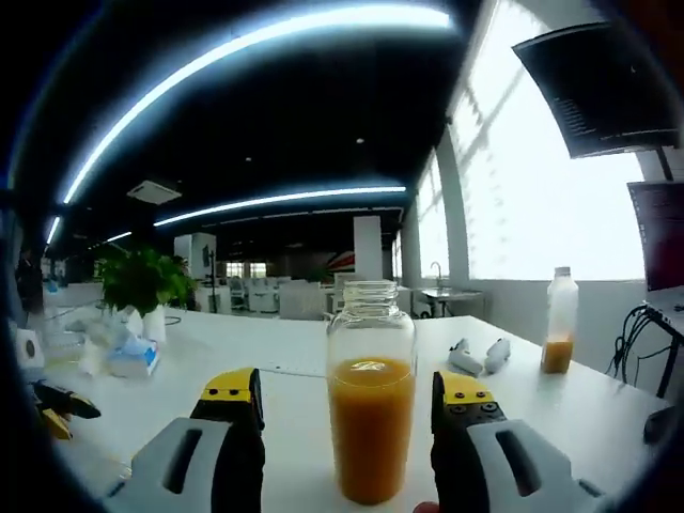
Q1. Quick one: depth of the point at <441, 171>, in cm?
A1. 269.1 cm.

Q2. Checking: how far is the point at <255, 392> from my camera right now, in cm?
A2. 8.3 cm.

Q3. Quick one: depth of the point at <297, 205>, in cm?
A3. 482.5 cm.

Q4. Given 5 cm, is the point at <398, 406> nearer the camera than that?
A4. Nope.

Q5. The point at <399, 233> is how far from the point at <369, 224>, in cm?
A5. 73.2 cm.

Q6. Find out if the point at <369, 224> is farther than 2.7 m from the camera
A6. Yep.

